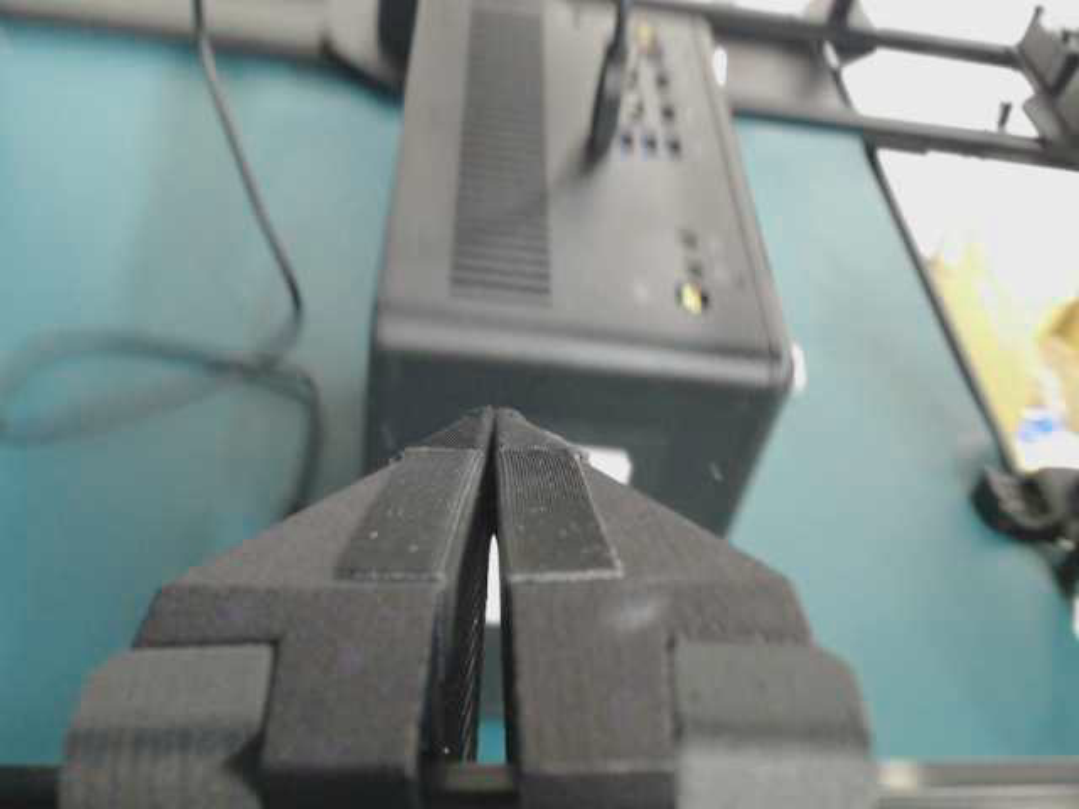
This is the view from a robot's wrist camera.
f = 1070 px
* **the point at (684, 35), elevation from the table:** 7.8 inches
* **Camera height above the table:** 15.2 inches
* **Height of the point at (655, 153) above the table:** 7.8 inches
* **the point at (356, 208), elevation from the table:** 0.0 inches
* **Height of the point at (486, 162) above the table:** 7.7 inches
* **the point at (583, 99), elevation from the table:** 7.7 inches
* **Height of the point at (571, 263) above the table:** 7.8 inches
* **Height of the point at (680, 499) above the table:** 5.6 inches
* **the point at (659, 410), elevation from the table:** 7.0 inches
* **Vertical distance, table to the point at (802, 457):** 0.0 inches
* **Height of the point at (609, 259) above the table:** 7.8 inches
